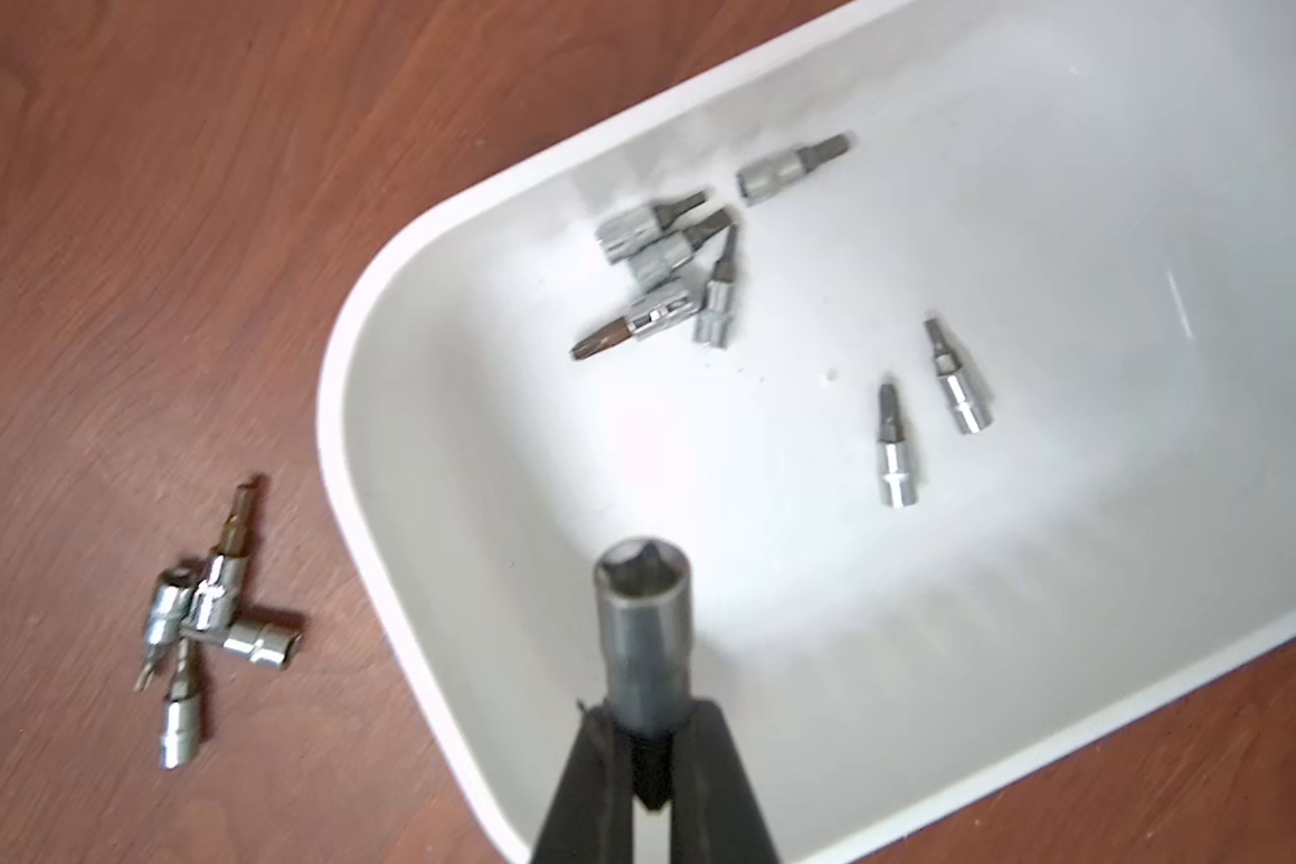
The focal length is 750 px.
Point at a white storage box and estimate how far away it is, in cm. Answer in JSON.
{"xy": [1129, 362], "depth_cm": 23.6}
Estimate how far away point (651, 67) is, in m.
0.225
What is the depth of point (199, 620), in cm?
22.1
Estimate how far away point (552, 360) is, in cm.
22.6
